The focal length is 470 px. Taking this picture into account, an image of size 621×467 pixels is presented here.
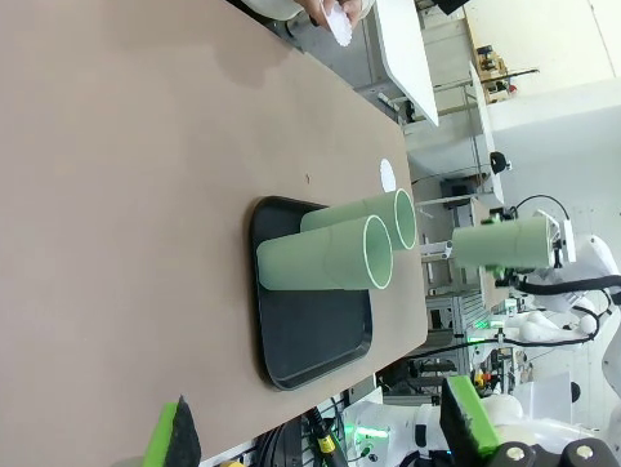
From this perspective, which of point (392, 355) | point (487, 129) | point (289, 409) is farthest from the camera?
point (487, 129)

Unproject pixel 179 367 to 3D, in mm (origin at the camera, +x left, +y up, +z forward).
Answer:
(137, -140, 463)

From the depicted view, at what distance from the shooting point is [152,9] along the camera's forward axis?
1.549 feet

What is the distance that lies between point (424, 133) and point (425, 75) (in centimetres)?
263.2

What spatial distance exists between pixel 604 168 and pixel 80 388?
5550 millimetres

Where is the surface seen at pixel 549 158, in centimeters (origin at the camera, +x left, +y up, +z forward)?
(-262.2, 82.0, 462.2)

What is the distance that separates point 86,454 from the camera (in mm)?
345

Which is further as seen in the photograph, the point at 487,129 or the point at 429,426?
the point at 487,129

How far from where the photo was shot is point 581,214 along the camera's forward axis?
4723 millimetres

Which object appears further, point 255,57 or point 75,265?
point 255,57

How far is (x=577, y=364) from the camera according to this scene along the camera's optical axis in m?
4.622

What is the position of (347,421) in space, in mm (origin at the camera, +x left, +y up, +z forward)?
(-86, -450, 1057)

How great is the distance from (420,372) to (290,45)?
9.619 ft

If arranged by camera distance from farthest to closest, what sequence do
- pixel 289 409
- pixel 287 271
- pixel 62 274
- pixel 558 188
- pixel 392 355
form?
pixel 558 188 → pixel 392 355 → pixel 289 409 → pixel 287 271 → pixel 62 274

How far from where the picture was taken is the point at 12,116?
32.2 centimetres

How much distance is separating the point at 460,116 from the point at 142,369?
13.624ft

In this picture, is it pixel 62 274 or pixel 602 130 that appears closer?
pixel 62 274

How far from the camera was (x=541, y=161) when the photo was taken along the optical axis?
15.679ft

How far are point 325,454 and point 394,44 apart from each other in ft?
3.985

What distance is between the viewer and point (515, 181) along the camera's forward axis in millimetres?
5131

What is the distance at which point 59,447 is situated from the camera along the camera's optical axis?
0.325 m

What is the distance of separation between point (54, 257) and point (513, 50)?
5.200 m

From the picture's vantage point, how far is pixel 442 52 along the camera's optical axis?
4.353 metres
